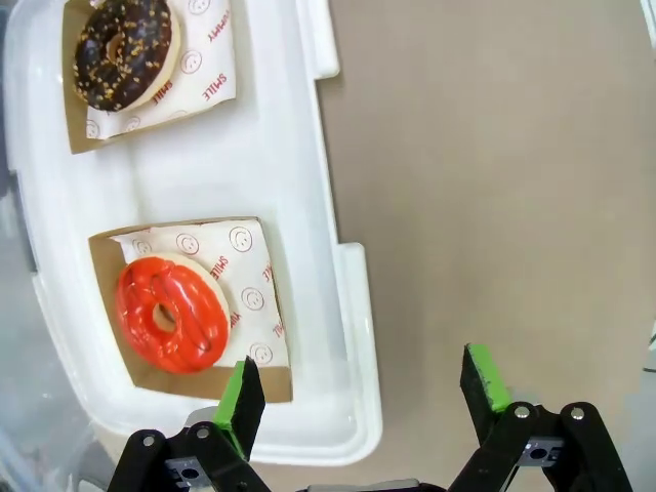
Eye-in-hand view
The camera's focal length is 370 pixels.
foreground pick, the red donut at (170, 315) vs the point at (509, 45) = point at (509, 45)
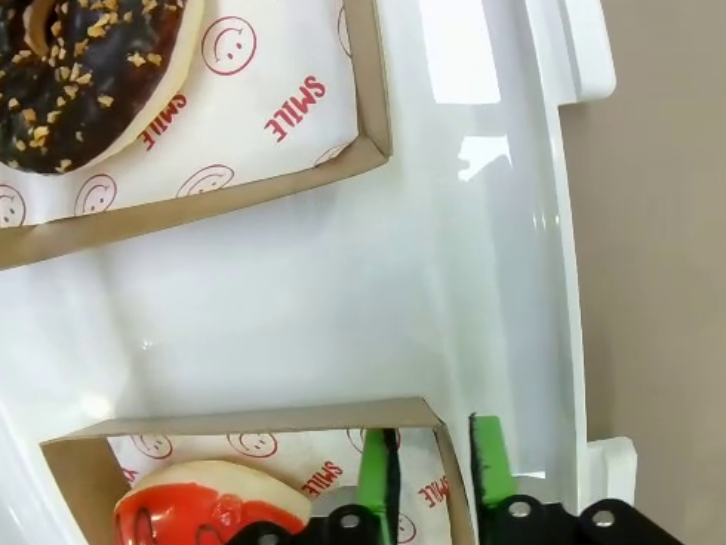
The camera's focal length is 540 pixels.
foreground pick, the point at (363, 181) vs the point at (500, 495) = point at (500, 495)
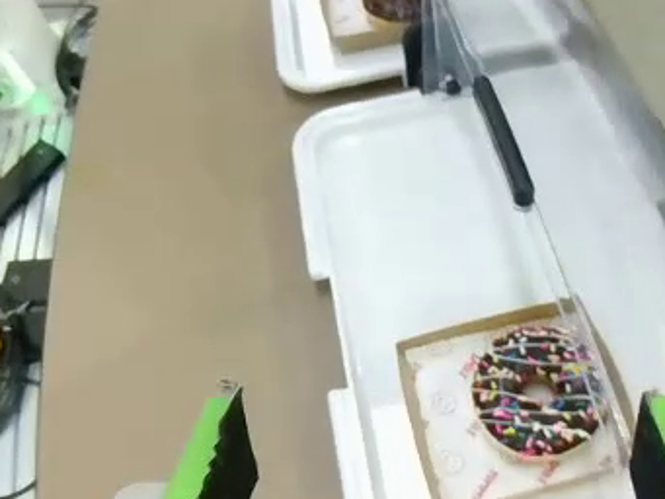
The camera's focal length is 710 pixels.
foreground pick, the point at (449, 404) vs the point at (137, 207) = point at (449, 404)
